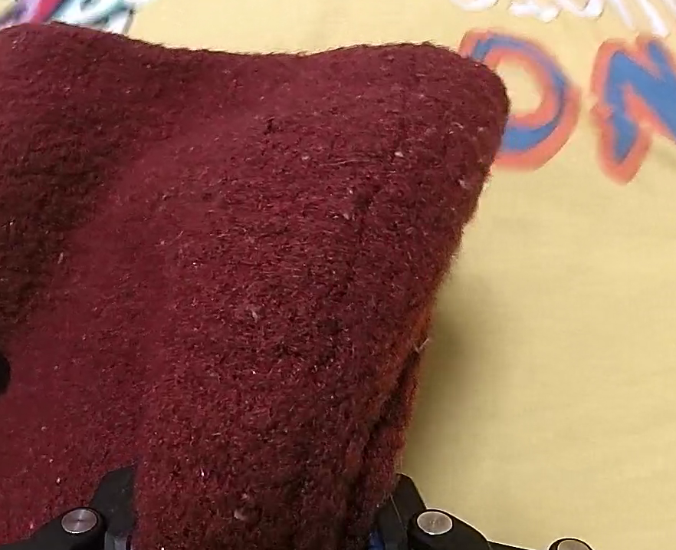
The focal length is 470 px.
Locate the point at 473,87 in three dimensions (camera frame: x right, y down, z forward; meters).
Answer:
(0.035, -0.047, 0.109)

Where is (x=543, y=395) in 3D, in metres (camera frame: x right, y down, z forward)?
(0.097, 0.053, 0.201)

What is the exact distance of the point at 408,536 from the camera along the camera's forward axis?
7.3 cm

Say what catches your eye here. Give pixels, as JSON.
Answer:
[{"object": "garment", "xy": [195, 258]}]

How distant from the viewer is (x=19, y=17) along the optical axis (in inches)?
18.58

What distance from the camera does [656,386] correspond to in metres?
0.190

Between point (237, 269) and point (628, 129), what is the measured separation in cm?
26.3

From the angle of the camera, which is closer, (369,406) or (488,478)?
(369,406)

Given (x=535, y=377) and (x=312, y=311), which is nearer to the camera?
(x=312, y=311)

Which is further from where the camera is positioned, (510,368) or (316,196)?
(510,368)

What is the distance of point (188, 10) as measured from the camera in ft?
1.197

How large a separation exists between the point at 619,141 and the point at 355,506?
0.260 metres

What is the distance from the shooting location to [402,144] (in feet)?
0.326

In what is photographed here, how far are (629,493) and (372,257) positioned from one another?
18.8 centimetres

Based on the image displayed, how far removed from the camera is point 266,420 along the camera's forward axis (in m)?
0.078

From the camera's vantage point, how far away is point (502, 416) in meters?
0.202

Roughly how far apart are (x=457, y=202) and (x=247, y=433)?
63mm

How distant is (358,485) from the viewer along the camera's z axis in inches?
3.16
